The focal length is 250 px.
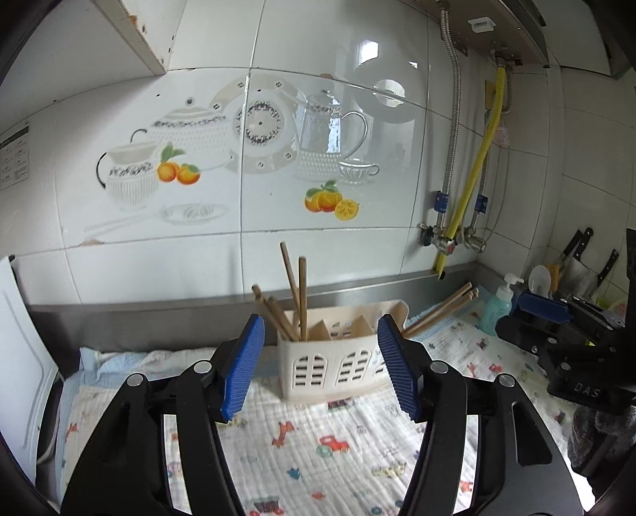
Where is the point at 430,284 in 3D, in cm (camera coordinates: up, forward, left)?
(-6.7, 54.7, -26.5)

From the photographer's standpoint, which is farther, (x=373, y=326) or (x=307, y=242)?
(x=307, y=242)

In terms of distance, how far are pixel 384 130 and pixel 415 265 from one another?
308 millimetres

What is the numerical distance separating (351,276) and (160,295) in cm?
35.5

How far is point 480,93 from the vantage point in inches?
16.35

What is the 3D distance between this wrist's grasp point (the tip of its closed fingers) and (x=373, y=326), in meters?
0.266

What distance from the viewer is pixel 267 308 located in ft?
0.706

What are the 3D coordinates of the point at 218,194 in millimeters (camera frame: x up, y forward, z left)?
(89, 324, 147)

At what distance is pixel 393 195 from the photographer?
438 mm

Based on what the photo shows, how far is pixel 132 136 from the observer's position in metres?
0.235

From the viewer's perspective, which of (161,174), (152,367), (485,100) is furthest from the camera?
(485,100)

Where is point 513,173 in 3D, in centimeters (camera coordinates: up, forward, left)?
(22.9, 49.1, -53.1)

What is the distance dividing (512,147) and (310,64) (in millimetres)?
578

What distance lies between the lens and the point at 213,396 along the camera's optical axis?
6.4cm

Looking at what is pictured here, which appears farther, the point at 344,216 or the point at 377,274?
the point at 377,274

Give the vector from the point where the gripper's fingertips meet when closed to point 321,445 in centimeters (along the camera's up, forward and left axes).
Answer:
(-22.5, 13.4, -0.2)

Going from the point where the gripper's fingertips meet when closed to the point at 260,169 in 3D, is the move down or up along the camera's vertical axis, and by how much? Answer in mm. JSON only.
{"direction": "up", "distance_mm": 162}

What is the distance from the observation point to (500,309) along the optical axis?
472mm

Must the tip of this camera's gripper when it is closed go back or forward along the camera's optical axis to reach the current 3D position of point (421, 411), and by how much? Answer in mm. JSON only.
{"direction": "back", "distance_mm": 76}

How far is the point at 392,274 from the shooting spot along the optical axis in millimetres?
519

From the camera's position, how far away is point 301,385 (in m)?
0.312

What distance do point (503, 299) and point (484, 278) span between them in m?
0.142

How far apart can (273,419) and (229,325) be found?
0.172 meters

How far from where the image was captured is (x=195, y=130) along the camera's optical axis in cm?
27.2

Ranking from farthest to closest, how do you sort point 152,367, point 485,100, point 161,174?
point 485,100, point 152,367, point 161,174

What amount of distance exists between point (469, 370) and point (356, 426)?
267 mm
